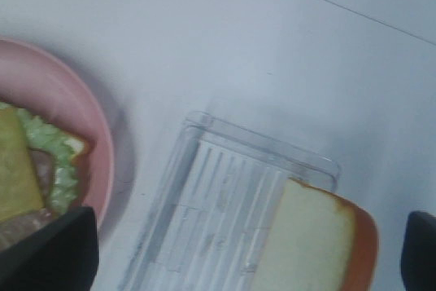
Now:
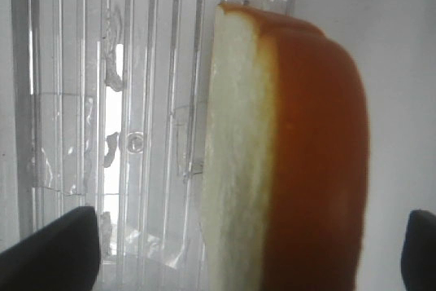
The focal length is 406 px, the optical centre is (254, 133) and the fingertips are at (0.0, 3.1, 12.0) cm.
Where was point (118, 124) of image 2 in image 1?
[215, 230]
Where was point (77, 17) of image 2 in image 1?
[213, 169]
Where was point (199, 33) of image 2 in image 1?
[272, 190]
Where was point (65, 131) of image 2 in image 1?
[183, 229]
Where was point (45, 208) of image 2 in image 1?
[152, 276]
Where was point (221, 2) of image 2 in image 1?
[289, 177]
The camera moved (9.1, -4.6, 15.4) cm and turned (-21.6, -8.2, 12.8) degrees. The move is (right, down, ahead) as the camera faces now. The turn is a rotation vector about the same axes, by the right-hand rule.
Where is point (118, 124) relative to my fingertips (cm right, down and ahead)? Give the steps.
In image 1: (215, 230)
Lens distortion: small
Without the rotation = (215, 230) rotated by (21.6, 8.2, -12.8) degrees = (279, 75)
Shift in x = 279 - 118 = 161 px
Pixels from centre = 279 - 254 = 25 px
Depth = (focal length * move right - pixels from centre * move ahead) / shift = (406 * 9.1 - 25 * 15.4) / 161 = (3694.6 - 385) / 161 = 3309.6 / 161 = 20.6 cm
Right of the camera = (x - centre x) * depth / focal length = (118 - 254) * 20.6 / 406 = -6.9 cm
Down from the camera = (y - centre y) * depth / focal length = (124 - 133) * 20.6 / 406 = -0.5 cm
Offset = (right, down, depth) - fingertips = (-6.9, -0.5, 20.6) - (0.0, 3.1, 12.0) = (-6.9, -3.6, 8.6) cm
Between the fingers? no
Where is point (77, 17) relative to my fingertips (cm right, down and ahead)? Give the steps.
In image 1: (213, 169)
Lens distortion: small
Without the rotation = (213, 169) rotated by (21.6, 8.2, -12.8) degrees = (263, 16)
Shift in x = 263 - 77 = 186 px
Pixels from centre = 263 - 254 = 9 px
Depth = (focal length * move right - pixels from centre * move ahead) / shift = (406 * 9.1 - 9 * 15.4) / 186 = (3694.6 - 138.6) / 186 = 3556 / 186 = 19.1 cm
Right of the camera = (x - centre x) * depth / focal length = (77 - 254) * 19.1 / 406 = -8.3 cm
Down from the camera = (y - centre y) * depth / focal length = (17 - 133) * 19.1 / 406 = -5.5 cm
Offset = (right, down, depth) - fingertips = (-8.3, -5.5, 19.1) - (0.0, 3.1, 12.0) = (-8.3, -8.6, 7.1) cm
Between the fingers? no
